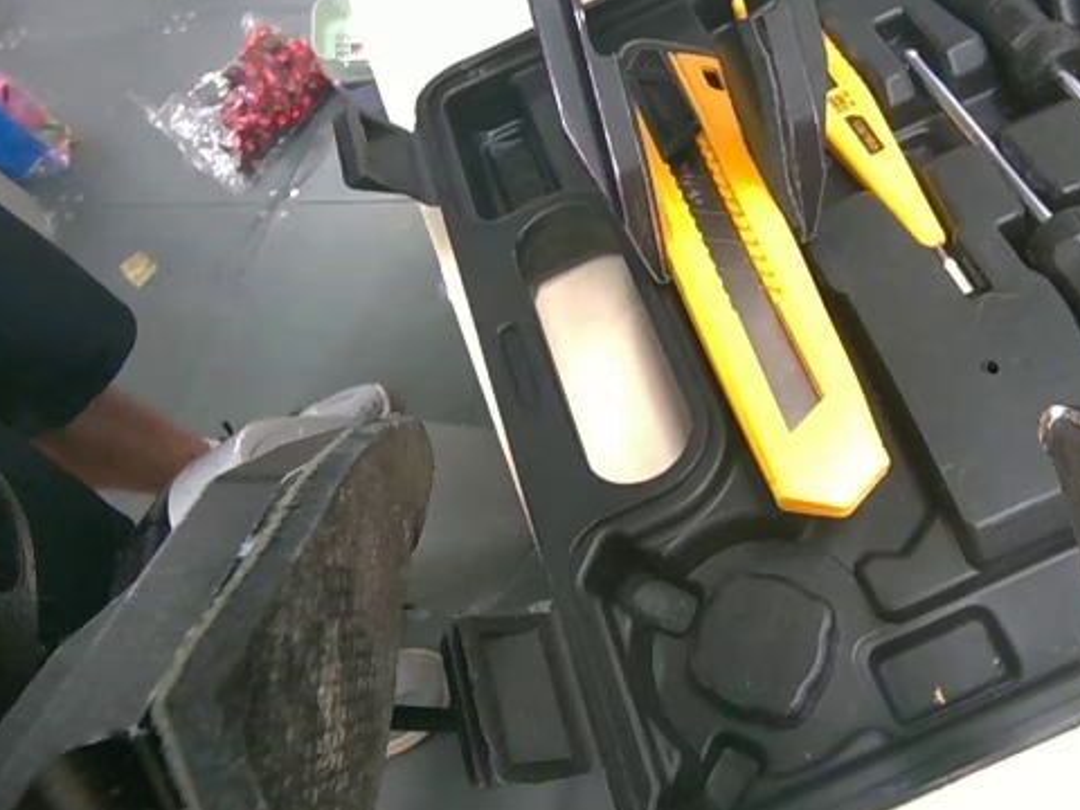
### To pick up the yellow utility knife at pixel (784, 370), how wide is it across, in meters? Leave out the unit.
0.028

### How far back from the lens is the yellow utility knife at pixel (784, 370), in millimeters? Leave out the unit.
188

